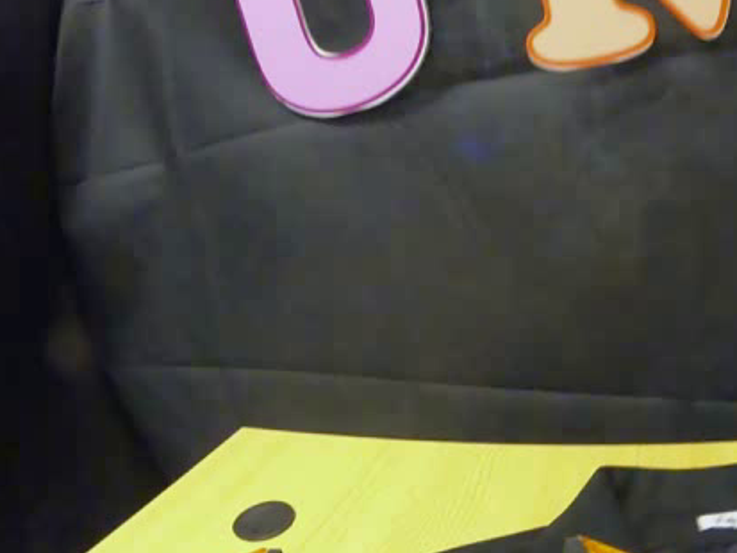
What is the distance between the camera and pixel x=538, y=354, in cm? That's 57.3 cm.
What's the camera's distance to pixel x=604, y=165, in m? Roughly 0.491 m from the viewpoint.
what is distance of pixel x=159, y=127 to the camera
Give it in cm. Maybe 77.1 cm.
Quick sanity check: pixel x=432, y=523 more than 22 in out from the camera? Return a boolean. False
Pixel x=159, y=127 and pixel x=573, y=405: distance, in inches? approx 26.4 in
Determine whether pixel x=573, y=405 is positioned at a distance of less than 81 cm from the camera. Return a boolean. True
